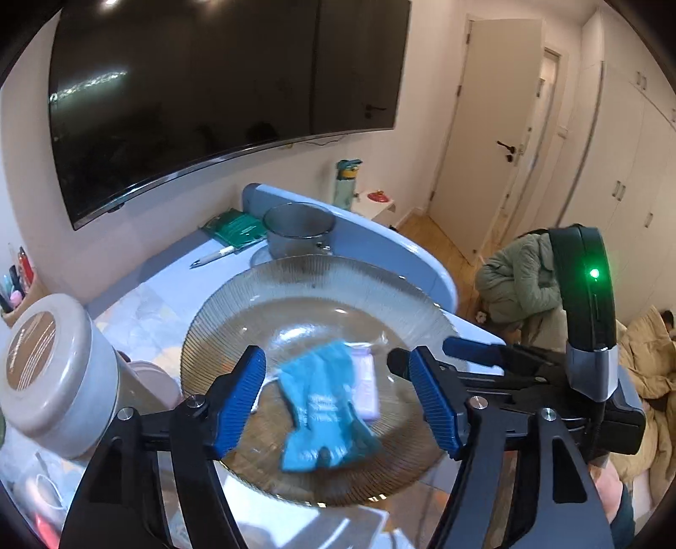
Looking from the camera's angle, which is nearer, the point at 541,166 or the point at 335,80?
the point at 335,80

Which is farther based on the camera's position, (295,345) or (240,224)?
(240,224)

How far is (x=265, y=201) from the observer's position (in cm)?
45.9

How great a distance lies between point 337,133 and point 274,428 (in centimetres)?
60.5

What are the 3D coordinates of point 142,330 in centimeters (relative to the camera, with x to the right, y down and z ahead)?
(-25.4, 6.5, 26.8)

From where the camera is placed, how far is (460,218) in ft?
6.461

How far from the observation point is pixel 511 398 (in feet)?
0.297

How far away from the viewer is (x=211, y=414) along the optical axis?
68mm

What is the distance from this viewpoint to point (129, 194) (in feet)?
0.737

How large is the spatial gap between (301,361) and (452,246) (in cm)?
213.4

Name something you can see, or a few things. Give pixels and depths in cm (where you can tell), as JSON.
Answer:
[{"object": "pen", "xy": [216, 256], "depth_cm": 40.3}, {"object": "ribbed amber glass plate", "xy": [254, 296]}, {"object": "green packet", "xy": [237, 228], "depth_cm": 45.3}, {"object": "lilac packet", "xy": [368, 389], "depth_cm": 24.4}, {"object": "green jacket", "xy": [520, 279], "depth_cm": 97.8}, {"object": "grey glass mug", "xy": [296, 232]}]

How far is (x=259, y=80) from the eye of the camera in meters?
0.301

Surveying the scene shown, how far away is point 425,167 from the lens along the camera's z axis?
1732 mm

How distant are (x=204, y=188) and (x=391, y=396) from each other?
1.539 feet

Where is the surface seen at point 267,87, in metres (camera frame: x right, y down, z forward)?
(-0.109, -0.313, 0.323)

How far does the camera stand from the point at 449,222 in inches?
82.26

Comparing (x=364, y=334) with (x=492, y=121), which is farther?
(x=492, y=121)

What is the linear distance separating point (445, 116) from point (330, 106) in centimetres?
165.1
